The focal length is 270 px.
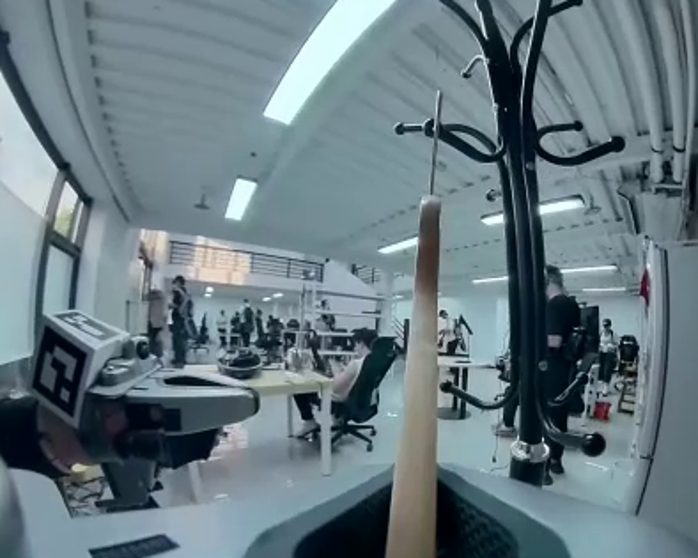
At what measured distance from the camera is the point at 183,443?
0.206 m

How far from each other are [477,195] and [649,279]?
2.494 meters

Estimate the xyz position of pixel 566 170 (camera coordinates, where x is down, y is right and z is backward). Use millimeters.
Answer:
(-1184, 2055, -2049)

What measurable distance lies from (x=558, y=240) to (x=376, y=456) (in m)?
4.363

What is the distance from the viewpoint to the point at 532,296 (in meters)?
0.261

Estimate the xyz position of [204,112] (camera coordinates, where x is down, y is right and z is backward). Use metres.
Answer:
(-1.514, -1.356, -2.264)

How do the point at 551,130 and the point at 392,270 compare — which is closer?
the point at 551,130

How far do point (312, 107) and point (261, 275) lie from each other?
4086mm

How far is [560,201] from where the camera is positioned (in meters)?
2.235

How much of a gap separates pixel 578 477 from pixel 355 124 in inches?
144.30

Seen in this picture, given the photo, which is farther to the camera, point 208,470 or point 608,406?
point 608,406

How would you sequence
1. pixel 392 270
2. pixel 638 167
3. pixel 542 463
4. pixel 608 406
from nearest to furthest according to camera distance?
1. pixel 542 463
2. pixel 638 167
3. pixel 608 406
4. pixel 392 270

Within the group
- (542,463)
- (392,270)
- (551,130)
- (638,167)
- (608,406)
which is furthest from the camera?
(392,270)

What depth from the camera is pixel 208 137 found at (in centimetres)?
261.9

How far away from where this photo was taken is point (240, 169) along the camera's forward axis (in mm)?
3222

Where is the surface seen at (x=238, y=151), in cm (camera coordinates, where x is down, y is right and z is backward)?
(-138.7, -123.2, -287.1)

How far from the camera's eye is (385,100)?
202.7 centimetres

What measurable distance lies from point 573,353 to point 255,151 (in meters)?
3.536

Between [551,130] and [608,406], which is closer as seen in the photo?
[551,130]

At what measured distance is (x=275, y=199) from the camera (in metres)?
4.038

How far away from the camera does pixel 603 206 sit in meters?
2.618

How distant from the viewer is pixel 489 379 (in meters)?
4.088

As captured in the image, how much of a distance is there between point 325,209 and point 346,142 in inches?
66.15
